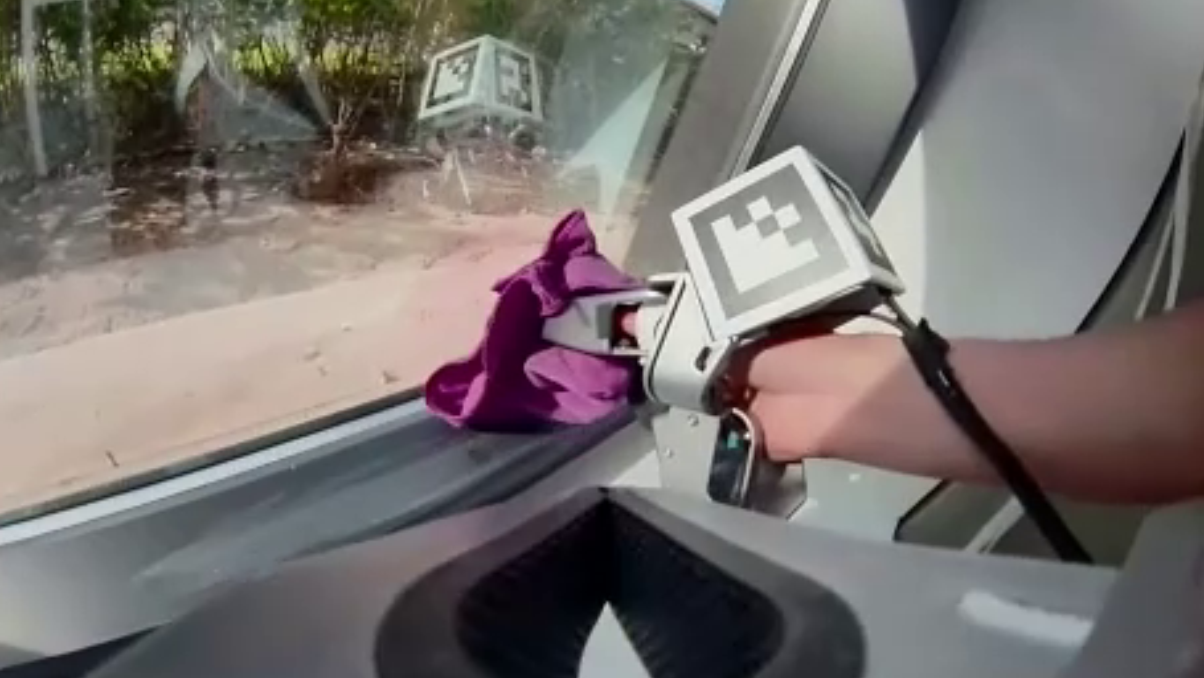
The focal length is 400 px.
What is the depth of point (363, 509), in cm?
19.4
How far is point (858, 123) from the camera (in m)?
0.319
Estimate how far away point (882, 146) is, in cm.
31.3
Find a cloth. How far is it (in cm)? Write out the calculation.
Position in the image: (530, 361)
Opposite edges: (495, 300), (605, 415)
Apparent span = sqrt((605 - 495)^2 + (415 - 300)^2) = 159 px
Actual span ≈ 10.3 cm
Depth = focal length * actual span / apparent span = 400 * 10.3 / 159 = 25.9 cm
